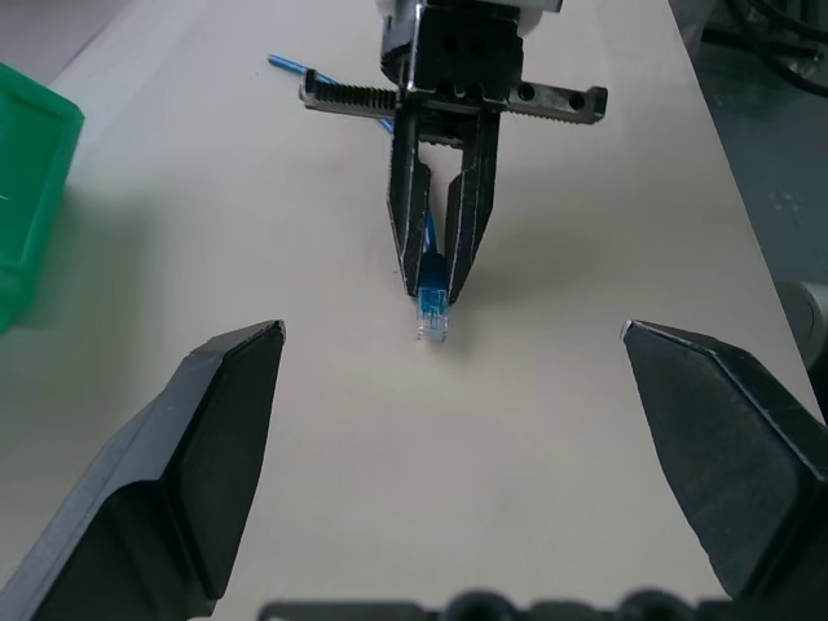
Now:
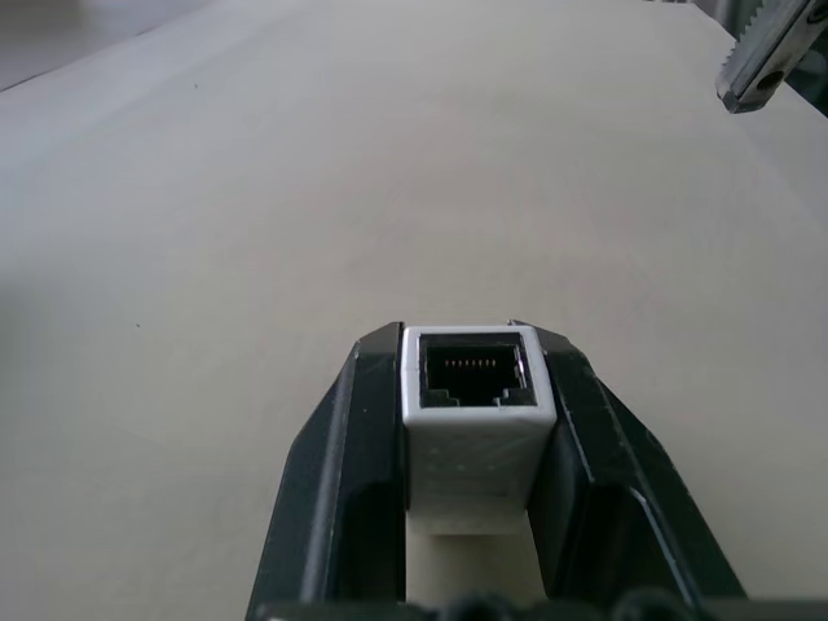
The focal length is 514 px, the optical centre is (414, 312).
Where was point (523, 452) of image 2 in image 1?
[400, 241]
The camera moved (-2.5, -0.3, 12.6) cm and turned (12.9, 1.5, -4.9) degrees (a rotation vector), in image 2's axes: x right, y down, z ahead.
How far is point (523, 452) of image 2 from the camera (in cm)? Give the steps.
In image 1: (400, 241)
Lens distortion: small
Corrected for the turn = (400, 241) rotated by (-12.9, -1.5, 4.9) degrees = (388, 356)
Disparity in x = 388 - 523 = -135 px
Pixels from centre = 388 - 414 = -26 px
Depth = (focal length * move right - pixels from centre * move ahead) / disparity = (514 * (-2.5) - (-26) * 12.6) / (-135) = (-1285 - (-327.6)) / (-135) = -957.4 / (-135) = 7.1 cm
